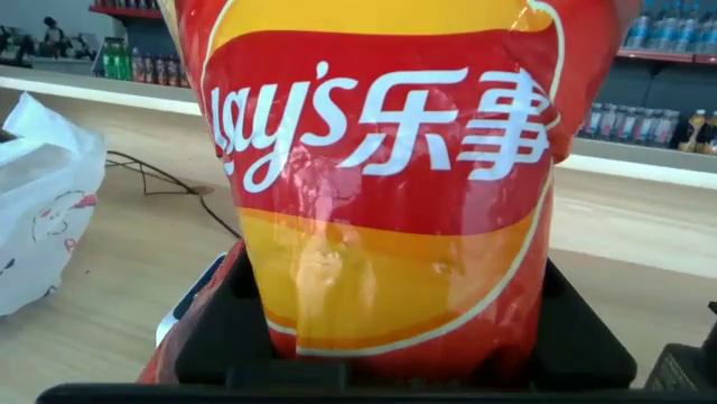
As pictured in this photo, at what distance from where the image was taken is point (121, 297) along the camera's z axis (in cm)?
35.8

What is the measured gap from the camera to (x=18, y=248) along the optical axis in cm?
31.5

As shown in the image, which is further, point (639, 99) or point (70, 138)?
point (639, 99)

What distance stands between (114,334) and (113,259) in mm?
129

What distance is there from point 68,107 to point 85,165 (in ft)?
1.27

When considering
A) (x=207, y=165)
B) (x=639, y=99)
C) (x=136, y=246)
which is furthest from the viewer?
(x=639, y=99)

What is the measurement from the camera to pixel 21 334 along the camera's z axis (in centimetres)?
30.9

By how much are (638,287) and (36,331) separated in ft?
2.03

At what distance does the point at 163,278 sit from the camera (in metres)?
0.39

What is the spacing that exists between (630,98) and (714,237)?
1.46 metres

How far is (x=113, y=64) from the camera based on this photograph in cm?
190.7

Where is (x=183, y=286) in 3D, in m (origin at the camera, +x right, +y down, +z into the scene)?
(-0.179, 0.084, 0.380)

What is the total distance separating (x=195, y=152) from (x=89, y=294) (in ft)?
1.01

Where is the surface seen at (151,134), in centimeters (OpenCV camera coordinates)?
(-34.9, -12.1, 62.6)

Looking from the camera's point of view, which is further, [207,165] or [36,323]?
[207,165]

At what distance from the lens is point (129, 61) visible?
190.6 cm

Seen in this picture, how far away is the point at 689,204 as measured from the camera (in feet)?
1.40

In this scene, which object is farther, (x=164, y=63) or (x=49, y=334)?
(x=164, y=63)

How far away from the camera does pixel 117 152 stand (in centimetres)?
66.7

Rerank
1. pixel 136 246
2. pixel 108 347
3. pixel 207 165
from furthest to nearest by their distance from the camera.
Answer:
1. pixel 207 165
2. pixel 136 246
3. pixel 108 347

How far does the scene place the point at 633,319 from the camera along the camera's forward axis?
38.6cm

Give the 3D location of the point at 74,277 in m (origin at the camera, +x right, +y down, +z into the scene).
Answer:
(-0.294, 0.076, 0.382)

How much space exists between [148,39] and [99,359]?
88.11 inches
